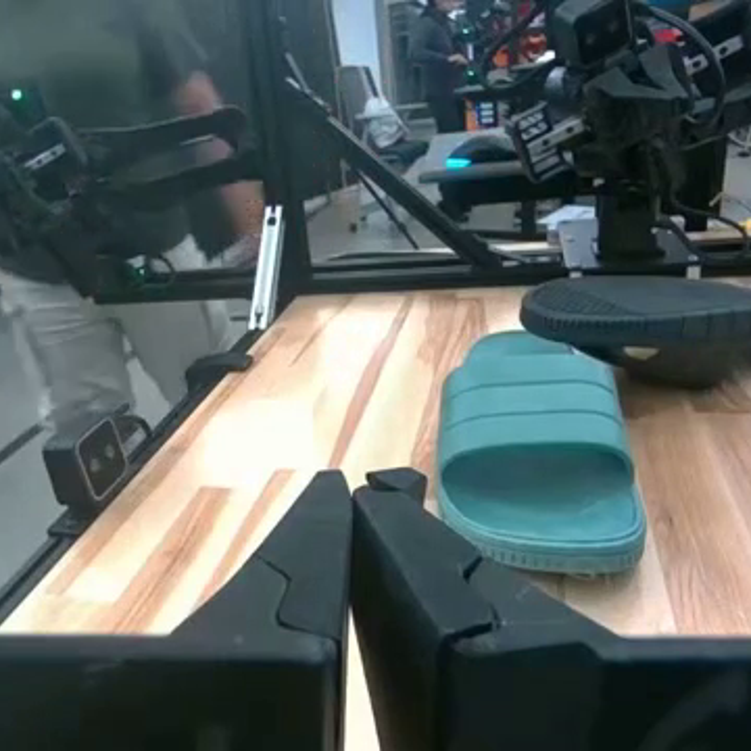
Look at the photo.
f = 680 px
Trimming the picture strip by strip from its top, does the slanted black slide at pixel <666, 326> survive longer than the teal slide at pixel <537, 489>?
No.

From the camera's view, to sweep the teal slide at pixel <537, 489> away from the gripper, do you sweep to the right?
Yes.

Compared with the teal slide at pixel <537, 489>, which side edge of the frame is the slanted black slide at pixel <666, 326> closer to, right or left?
Right.

